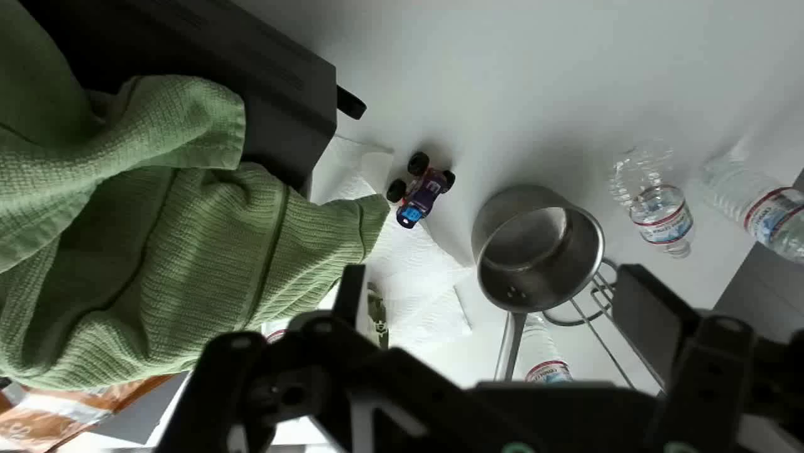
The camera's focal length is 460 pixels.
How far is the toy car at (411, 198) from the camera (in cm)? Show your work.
True size: about 7.0 cm
Edge pixels: (396, 218), (434, 168)
Size in the image = sqrt((434 - 396)^2 + (218 - 168)^2) = 63 px
Depth = focal length * true size / size in the image = 460 * 7.0 / 63 = 51.1 cm
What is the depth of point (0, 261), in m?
0.21
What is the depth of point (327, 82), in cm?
38.1
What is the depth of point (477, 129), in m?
0.53
